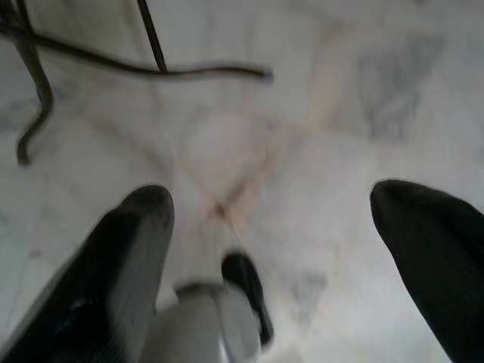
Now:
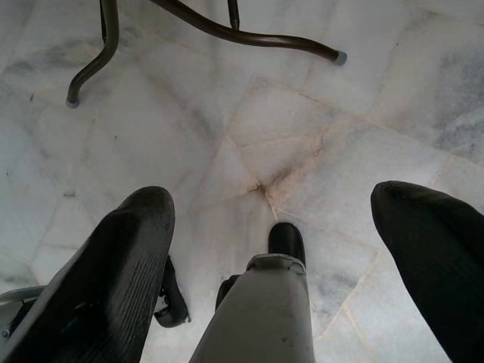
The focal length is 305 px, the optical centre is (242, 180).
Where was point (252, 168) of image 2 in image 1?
[207, 192]
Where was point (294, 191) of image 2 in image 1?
[251, 206]
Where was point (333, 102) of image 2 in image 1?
[270, 116]
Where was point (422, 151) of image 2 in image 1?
[359, 145]
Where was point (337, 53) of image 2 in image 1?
[263, 73]
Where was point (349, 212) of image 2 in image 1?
[305, 215]
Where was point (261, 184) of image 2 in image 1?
[219, 206]
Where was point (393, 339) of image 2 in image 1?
[371, 328]
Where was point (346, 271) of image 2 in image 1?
[315, 272]
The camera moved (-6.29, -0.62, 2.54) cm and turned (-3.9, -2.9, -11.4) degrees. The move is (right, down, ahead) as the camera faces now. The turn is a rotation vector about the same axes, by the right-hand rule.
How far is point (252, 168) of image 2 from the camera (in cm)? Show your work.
Match in image 1: (207, 192)
Lens distortion: small
Corrected for the turn = (207, 192) rotated by (3.9, 2.9, 11.4) degrees = (223, 166)
Disparity in x = 223 - 252 = -29 px
Pixels from centre = 223 - 242 = -19 px
Depth = (focal length * move right - pixels from centre * move ahead) / disparity = (305 * (-6.29) - (-19) * 2.54) / (-29) = (-1918.45 - (-48.26)) / (-29) = -1870.19 / (-29) = 64.5 cm
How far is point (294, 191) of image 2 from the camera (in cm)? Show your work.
Match in image 1: (251, 206)
Lens distortion: small
Corrected for the turn = (251, 206) rotated by (3.9, 2.9, 11.4) degrees = (263, 188)
Disparity in x = 263 - 294 = -31 px
Pixels from centre = 263 - 242 = 21 px
Depth = (focal length * move right - pixels from centre * move ahead) / disparity = (305 * (-6.29) - 21 * 2.54) / (-31) = (-1918.45 - 53.34) / (-31) = -1971.79 / (-31) = 63.6 cm
